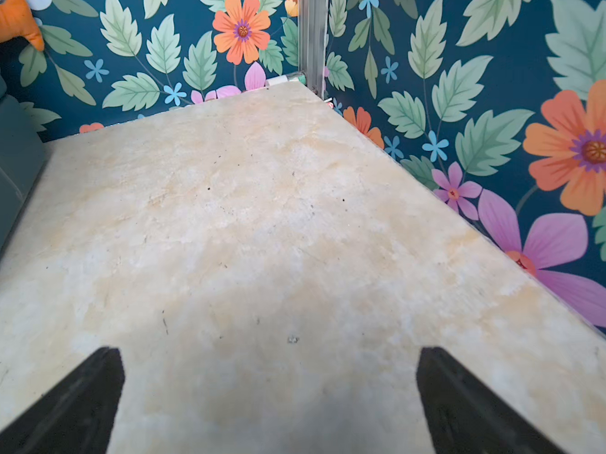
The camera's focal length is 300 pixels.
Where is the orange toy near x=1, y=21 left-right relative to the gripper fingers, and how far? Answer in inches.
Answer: 11.1 inches to the left
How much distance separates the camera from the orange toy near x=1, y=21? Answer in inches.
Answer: 12.6 inches
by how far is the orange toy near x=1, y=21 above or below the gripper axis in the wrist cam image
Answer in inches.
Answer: 3.7 inches up
